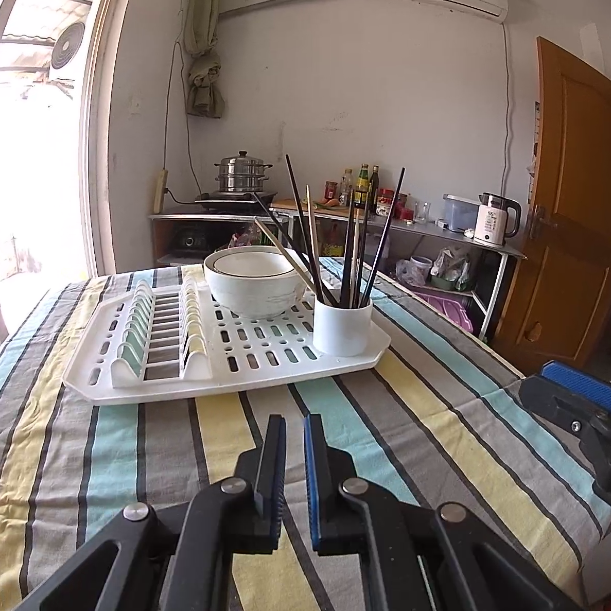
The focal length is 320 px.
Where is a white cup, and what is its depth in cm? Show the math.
Position in the image: (340, 331)
Endpoints: (313, 328), (370, 329)
Apparent size = √((370 − 313)² + (329 − 328)²) = 57 px
Physical size ≈ 6.7 cm
Depth = focal length × physical size / apparent size = 320 × 6.7 / 57 = 37.6 cm
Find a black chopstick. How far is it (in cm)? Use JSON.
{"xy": [363, 301], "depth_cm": 37.7}
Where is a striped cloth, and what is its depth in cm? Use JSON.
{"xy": [431, 436], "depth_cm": 28.2}
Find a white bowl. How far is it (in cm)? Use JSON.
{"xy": [263, 296], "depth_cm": 40.0}
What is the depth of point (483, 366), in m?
0.394
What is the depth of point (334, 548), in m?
0.066
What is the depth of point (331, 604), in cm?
14.7
